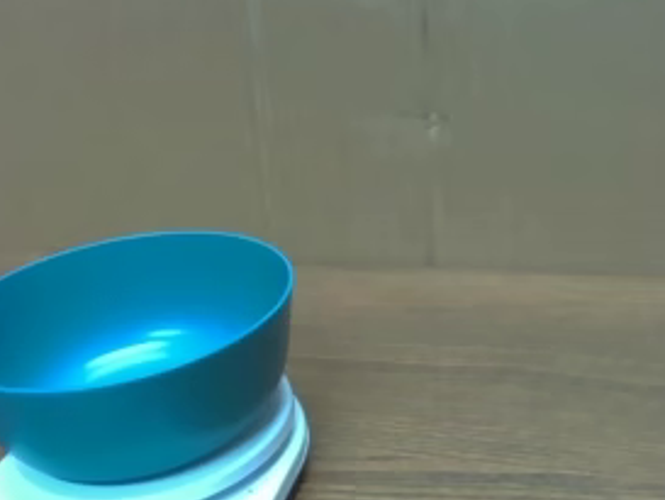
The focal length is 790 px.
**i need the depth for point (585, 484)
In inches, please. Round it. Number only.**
15

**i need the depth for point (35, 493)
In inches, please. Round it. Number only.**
14

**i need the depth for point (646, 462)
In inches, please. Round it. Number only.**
15

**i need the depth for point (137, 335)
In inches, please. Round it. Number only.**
18

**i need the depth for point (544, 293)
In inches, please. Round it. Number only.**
23

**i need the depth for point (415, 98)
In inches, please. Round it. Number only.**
24

